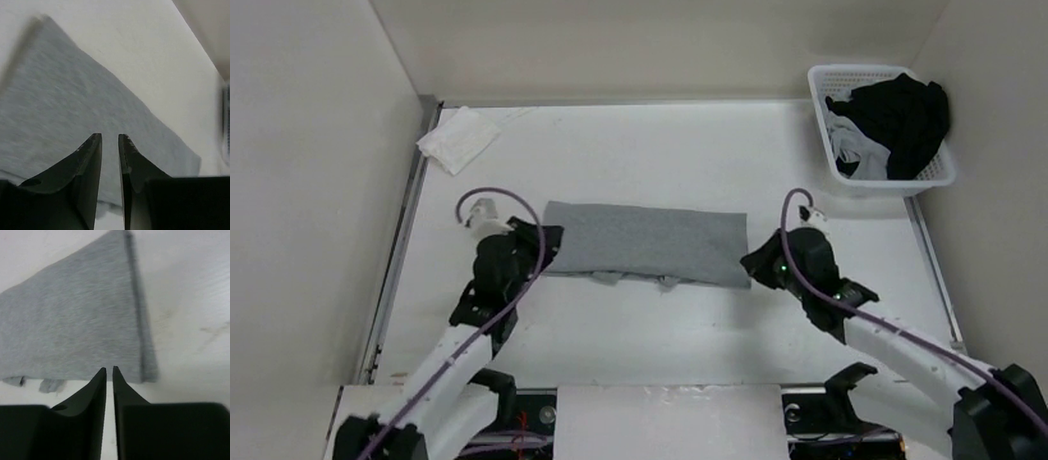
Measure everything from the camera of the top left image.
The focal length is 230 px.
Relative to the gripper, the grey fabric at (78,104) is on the left.
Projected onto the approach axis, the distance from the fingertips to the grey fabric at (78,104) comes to 0.11 metres.
